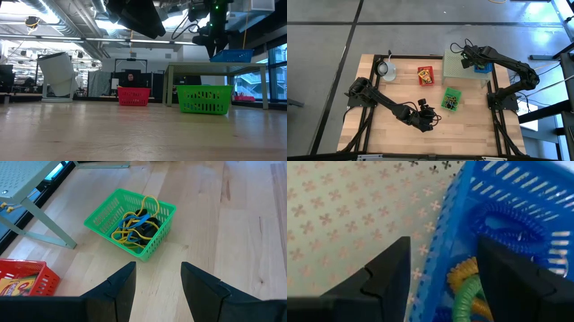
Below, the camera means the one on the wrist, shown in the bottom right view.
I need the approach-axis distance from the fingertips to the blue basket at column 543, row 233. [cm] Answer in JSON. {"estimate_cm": 6.5}
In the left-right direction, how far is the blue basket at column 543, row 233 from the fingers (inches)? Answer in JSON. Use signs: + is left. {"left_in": -3.1}
